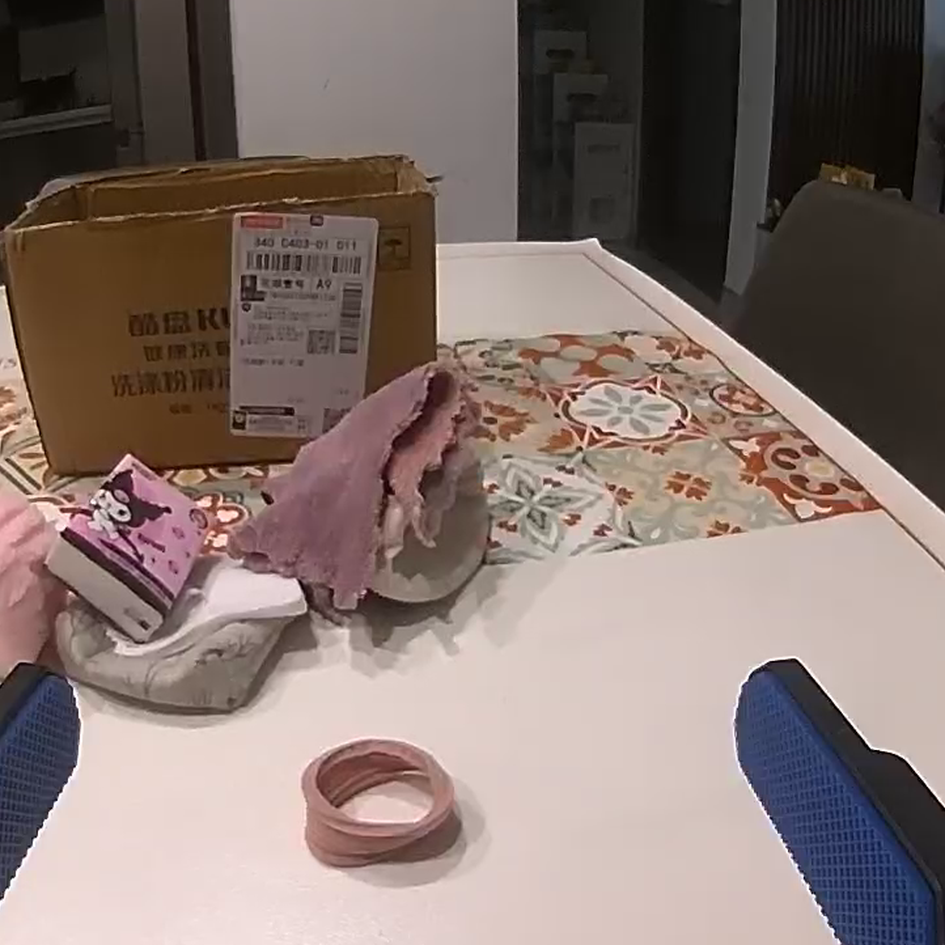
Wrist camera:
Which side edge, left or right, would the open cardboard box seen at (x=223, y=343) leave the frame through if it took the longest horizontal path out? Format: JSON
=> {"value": "right"}
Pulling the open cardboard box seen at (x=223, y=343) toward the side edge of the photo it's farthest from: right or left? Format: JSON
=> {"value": "right"}
